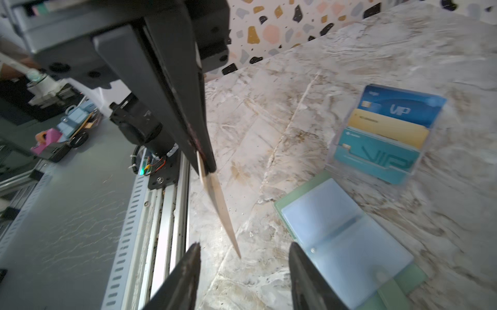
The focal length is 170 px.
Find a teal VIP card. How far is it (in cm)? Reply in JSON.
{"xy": [377, 161], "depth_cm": 25.3}
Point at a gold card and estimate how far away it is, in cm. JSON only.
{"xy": [387, 128], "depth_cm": 24.6}
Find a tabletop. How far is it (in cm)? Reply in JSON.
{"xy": [268, 107], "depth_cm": 42.5}
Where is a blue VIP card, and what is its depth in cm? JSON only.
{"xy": [403, 107], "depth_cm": 25.0}
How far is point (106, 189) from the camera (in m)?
0.425
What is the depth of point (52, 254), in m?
0.362
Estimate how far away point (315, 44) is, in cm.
51.8
